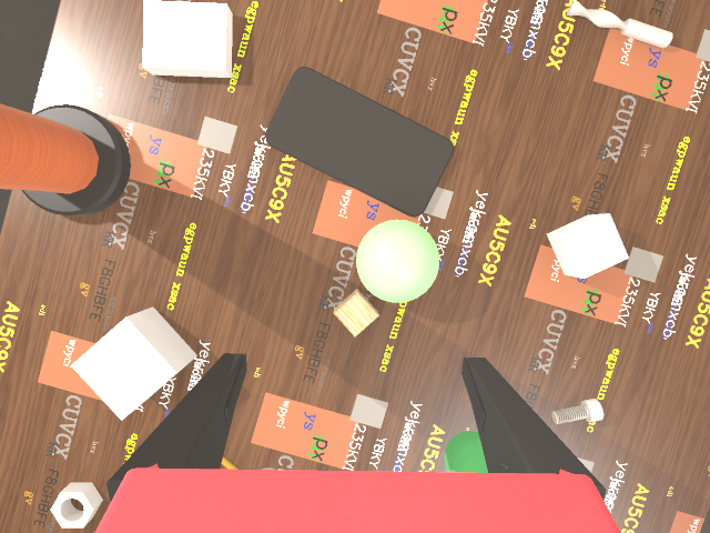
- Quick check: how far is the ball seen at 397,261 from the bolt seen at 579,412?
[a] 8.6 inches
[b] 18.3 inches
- a
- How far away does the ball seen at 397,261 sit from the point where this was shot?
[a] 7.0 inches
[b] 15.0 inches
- b
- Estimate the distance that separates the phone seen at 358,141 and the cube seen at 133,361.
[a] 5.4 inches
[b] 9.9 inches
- b
